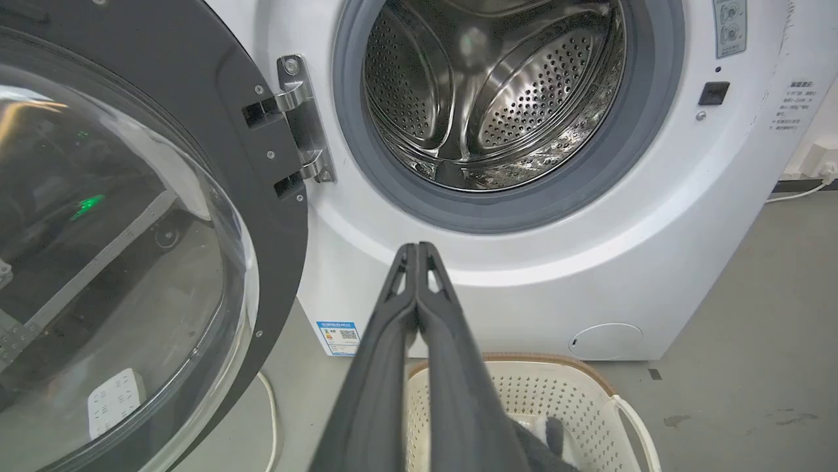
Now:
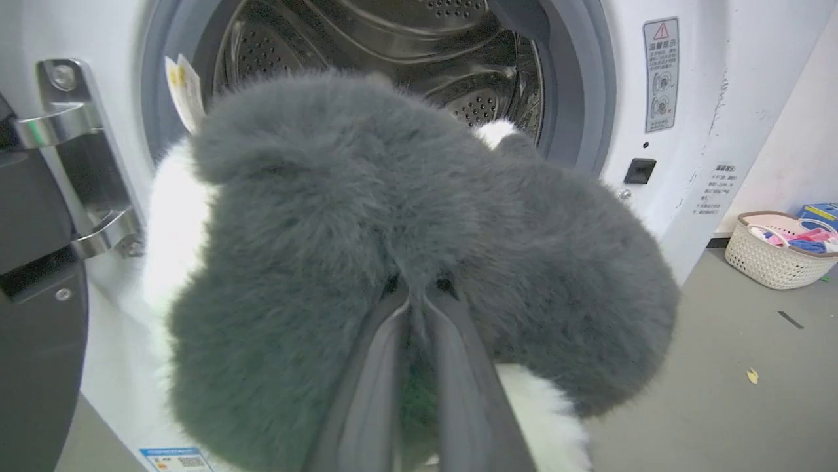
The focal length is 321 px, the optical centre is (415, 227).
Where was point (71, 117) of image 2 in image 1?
[297, 91]
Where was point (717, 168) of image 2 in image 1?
[792, 84]
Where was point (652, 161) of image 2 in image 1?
[725, 83]
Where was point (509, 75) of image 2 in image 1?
[604, 12]
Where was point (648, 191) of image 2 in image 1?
[723, 111]
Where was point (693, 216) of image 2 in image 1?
[769, 131]
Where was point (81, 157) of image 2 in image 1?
[297, 120]
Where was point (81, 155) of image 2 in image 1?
[297, 119]
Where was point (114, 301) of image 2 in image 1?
[315, 212]
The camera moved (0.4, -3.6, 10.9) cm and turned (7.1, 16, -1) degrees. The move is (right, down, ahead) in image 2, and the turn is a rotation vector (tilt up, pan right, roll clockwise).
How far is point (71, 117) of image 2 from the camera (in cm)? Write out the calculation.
Match in image 1: (297, 91)
Lens distortion: too large to triangulate
Depth ≈ 18.2 cm
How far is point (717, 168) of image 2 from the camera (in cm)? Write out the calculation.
Match in image 1: (792, 84)
Lens distortion: too large to triangulate
Depth ≈ 25.5 cm
